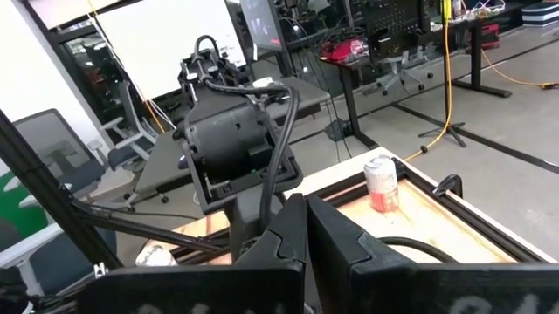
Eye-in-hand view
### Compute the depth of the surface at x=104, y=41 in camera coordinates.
In camera coordinates, the surface at x=104, y=41 has a depth of 2.89 meters.

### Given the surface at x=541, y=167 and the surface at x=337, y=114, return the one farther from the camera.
Checking the surface at x=541, y=167 against the surface at x=337, y=114, the farther from the camera turns out to be the surface at x=337, y=114.

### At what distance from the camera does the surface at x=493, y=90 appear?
The depth of the surface at x=493, y=90 is 2.79 meters.

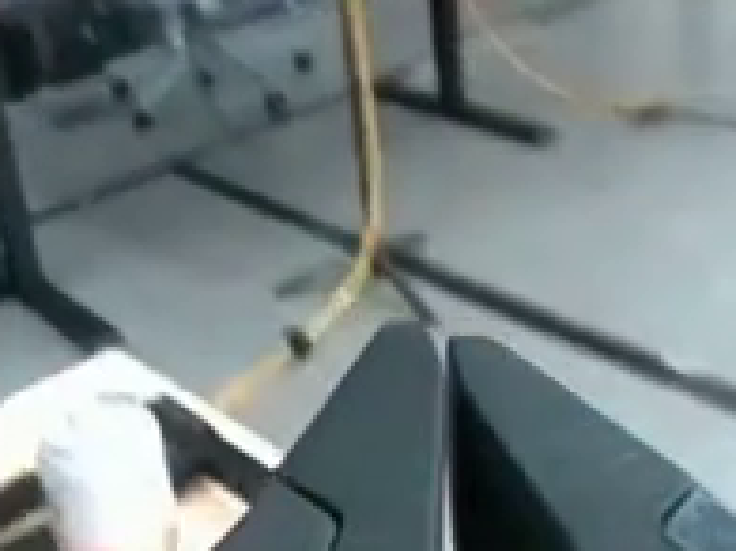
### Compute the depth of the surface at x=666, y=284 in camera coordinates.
In camera coordinates, the surface at x=666, y=284 has a depth of 2.66 meters.

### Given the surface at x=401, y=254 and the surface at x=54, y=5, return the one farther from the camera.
Checking the surface at x=401, y=254 against the surface at x=54, y=5, the farther from the camera turns out to be the surface at x=401, y=254.

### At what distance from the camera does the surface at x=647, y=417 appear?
The depth of the surface at x=647, y=417 is 2.24 meters.

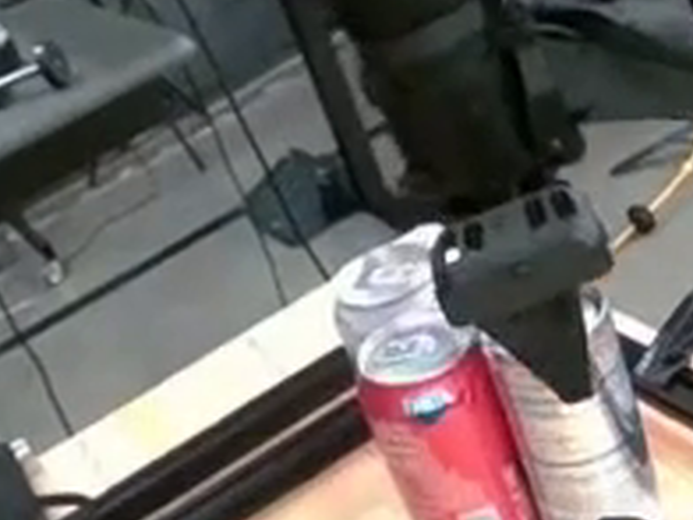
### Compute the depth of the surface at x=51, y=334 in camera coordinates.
In camera coordinates, the surface at x=51, y=334 has a depth of 2.95 meters.

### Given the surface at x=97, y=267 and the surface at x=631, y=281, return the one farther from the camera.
Checking the surface at x=97, y=267 against the surface at x=631, y=281, the farther from the camera turns out to be the surface at x=97, y=267.

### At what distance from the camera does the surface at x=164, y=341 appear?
The depth of the surface at x=164, y=341 is 2.68 meters.

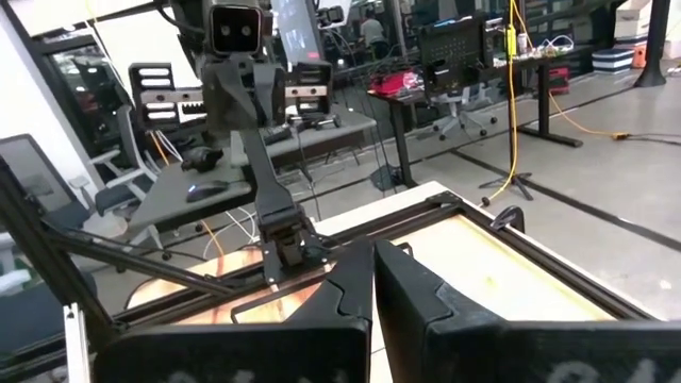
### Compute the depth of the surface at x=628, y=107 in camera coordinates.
In camera coordinates, the surface at x=628, y=107 has a depth of 3.32 meters.

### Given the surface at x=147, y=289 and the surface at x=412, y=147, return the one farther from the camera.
Checking the surface at x=147, y=289 against the surface at x=412, y=147, the farther from the camera turns out to be the surface at x=412, y=147.

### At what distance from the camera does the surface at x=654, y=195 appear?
The depth of the surface at x=654, y=195 is 2.03 meters.

